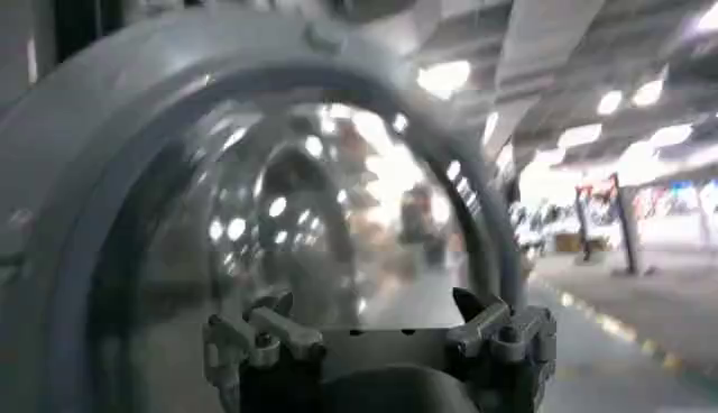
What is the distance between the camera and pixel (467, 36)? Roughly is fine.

roughly 5.4 m

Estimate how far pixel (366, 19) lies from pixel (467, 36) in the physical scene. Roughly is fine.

roughly 1.7 m

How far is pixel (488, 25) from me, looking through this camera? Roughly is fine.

roughly 5.3 m

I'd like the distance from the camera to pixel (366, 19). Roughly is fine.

roughly 4.7 m

